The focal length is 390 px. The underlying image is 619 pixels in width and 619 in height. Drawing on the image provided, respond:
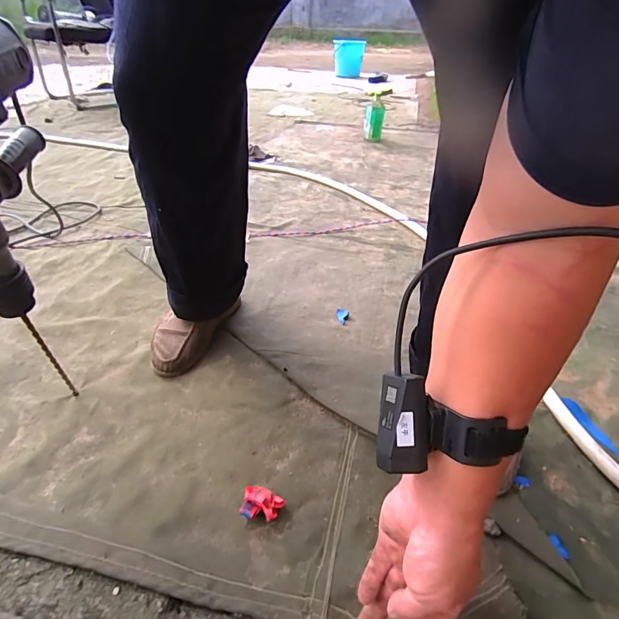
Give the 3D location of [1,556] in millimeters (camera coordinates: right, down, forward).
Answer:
(-318, 255, 404)

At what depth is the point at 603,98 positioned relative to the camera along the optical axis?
167 millimetres

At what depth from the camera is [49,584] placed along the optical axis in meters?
0.383

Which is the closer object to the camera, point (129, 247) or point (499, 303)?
point (499, 303)

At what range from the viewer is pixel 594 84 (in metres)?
0.167

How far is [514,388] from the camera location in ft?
0.882

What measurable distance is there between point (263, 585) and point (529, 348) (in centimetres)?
34.6

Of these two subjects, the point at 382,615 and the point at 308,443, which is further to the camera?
the point at 308,443

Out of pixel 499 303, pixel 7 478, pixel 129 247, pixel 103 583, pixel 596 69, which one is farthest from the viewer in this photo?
pixel 129 247

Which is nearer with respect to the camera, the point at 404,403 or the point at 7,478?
the point at 404,403

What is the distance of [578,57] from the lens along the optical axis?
16.7 centimetres

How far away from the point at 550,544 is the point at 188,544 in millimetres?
402

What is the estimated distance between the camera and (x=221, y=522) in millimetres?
457

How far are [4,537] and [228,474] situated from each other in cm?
23.7

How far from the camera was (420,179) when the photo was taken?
155.4 cm

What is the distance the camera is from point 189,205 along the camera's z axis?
511 millimetres

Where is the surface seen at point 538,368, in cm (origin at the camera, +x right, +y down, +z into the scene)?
(15.6, 4.0, 26.7)

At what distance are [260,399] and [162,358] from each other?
7.37 inches

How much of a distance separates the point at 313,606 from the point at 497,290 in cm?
34.2

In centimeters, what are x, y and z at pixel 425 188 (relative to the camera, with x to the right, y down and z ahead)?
(42.4, -43.9, 142.6)

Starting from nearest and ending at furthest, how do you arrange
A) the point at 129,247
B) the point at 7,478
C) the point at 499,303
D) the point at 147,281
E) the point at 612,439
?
the point at 499,303 < the point at 7,478 < the point at 612,439 < the point at 147,281 < the point at 129,247

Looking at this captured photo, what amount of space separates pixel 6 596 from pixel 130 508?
0.124 meters

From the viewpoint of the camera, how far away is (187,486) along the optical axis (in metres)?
0.494
